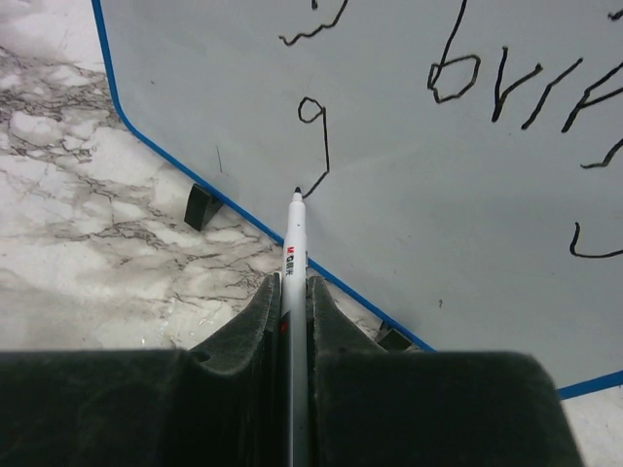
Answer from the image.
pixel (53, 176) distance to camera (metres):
0.254
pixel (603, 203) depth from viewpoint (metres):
0.114
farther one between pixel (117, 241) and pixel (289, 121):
pixel (117, 241)
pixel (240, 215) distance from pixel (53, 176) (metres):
0.134
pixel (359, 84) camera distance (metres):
0.136
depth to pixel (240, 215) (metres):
0.237
